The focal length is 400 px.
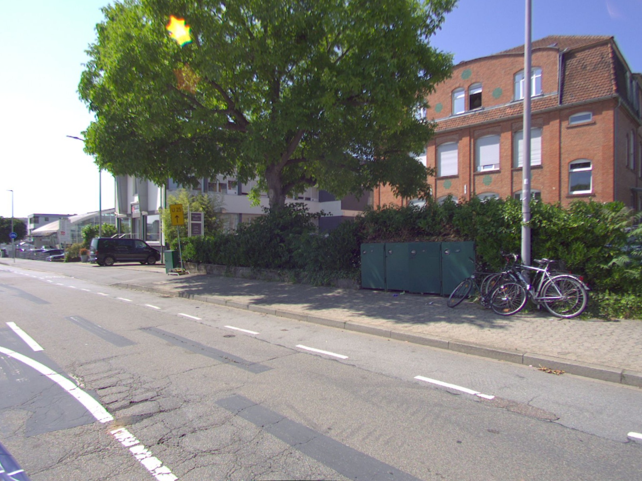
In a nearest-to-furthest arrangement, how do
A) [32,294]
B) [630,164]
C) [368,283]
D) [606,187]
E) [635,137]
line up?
[368,283] < [32,294] < [606,187] < [630,164] < [635,137]

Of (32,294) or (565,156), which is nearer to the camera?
(32,294)

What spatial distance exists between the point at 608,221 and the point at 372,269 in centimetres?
515

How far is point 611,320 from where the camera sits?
270 inches

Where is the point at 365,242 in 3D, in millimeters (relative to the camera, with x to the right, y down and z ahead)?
(1223, 59, 11270)

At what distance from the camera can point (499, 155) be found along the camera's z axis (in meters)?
28.3

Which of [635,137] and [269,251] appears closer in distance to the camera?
[269,251]

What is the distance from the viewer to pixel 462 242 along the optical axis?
9085 millimetres

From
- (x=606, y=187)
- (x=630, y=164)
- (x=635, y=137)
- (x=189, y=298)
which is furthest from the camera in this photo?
(x=635, y=137)

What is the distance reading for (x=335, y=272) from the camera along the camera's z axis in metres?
11.6

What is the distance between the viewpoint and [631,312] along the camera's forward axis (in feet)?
22.7

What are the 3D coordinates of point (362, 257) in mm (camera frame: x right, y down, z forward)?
(1148, 456, 11250)

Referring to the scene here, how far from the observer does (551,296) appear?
743 cm

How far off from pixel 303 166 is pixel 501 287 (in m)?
10.2

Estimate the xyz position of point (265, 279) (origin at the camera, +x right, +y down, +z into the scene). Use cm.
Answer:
(-193, 132, 1373)

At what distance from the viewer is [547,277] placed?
7.70 meters

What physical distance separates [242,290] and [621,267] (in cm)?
912

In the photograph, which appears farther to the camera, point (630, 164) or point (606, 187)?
point (630, 164)

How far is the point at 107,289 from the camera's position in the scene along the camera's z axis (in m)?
15.2

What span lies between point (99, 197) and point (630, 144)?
127 ft

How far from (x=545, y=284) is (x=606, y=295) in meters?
0.92

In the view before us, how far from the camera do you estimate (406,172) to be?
13.6 m

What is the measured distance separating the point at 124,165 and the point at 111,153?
0.87 m
